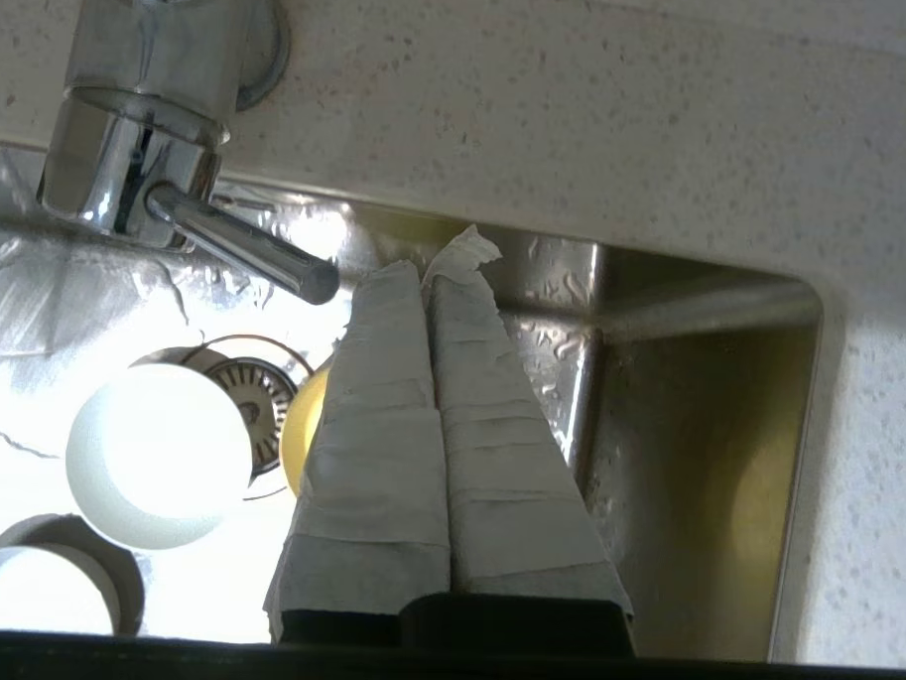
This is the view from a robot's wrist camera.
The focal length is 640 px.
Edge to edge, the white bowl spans 121 millimetres.
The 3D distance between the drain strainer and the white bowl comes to 79 millimetres.
